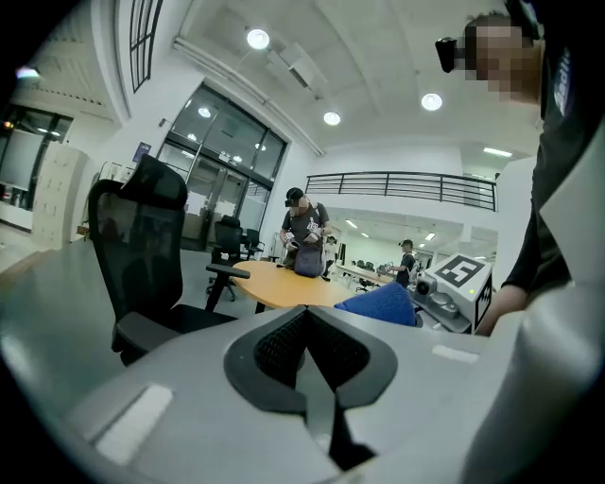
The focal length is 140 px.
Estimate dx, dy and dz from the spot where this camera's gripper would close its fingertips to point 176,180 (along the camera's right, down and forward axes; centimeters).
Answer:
(-56.5, -30.6, 35.8)

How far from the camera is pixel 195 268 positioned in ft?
7.380

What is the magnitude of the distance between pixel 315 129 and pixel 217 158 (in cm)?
360.8

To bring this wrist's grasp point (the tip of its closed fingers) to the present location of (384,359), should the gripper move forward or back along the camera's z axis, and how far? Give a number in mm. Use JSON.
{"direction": "back", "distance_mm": 63}

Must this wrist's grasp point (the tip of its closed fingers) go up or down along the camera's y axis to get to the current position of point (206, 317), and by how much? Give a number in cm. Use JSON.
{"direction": "down", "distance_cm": 36.9}

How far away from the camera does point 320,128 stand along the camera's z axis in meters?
4.432

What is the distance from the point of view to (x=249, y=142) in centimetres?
381.3

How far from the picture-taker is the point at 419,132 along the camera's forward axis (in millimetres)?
3028

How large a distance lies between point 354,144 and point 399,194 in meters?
2.601

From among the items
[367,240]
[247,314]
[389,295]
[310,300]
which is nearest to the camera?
[389,295]

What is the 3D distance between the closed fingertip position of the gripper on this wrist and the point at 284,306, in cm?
59.6

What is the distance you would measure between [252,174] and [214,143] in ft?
4.727

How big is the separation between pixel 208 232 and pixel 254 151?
2.864 m

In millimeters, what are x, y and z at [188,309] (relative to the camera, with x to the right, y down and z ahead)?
(-644, 397, 612)

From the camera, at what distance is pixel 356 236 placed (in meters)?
6.601

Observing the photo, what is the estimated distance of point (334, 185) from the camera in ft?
15.532

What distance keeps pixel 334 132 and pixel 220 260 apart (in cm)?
541.9

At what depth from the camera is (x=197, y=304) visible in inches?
53.01

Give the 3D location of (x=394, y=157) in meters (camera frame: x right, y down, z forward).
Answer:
(2.754, -2.484, 3.608)

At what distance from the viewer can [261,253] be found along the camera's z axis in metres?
4.572

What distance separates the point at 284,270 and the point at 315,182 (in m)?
4.711

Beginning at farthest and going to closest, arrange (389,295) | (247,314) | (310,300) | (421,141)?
(421,141)
(247,314)
(310,300)
(389,295)

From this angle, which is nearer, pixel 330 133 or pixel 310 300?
pixel 310 300

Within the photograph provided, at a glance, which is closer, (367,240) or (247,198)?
(247,198)

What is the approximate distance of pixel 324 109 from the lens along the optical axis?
11.910 ft

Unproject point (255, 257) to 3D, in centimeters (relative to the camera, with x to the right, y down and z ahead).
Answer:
(-162.2, 64.3, 454.6)

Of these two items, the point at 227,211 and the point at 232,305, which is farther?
the point at 227,211
